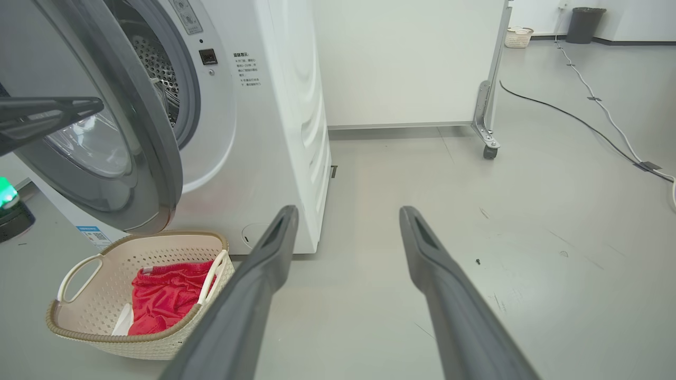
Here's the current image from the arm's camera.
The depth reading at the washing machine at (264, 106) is 396 mm.
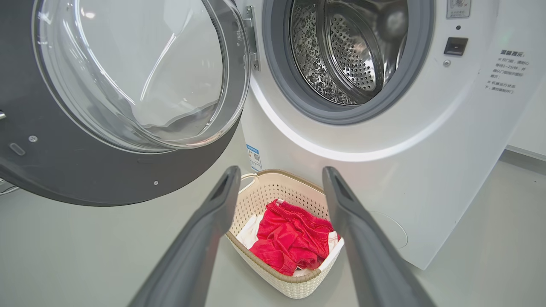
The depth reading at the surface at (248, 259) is 411 mm.
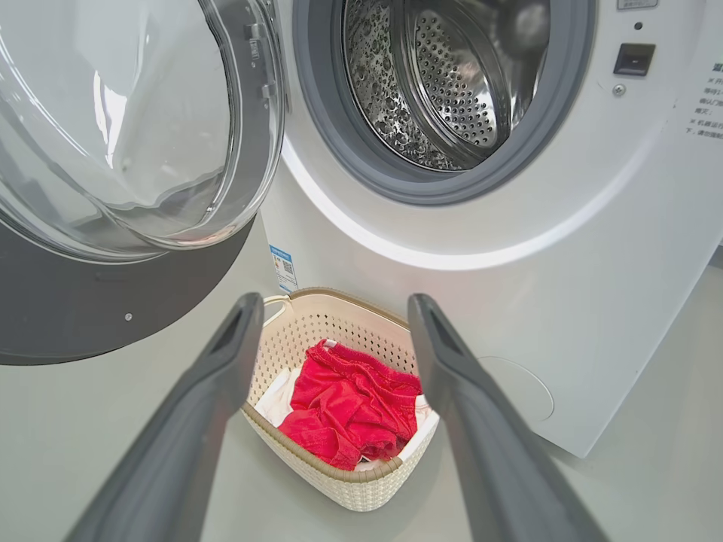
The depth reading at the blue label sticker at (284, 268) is 733 mm.
